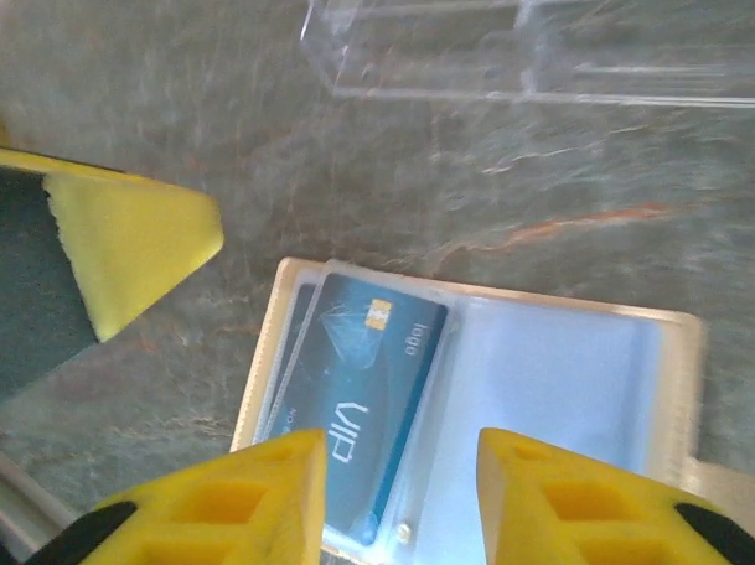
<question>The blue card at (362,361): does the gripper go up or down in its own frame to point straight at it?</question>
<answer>Down</answer>
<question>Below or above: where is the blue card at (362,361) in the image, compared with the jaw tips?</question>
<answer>Above</answer>
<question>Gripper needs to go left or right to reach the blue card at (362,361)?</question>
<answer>Left</answer>
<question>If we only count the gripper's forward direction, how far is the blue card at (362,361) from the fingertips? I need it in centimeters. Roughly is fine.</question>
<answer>8 centimeters</answer>
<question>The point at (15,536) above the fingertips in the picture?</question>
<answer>No</answer>
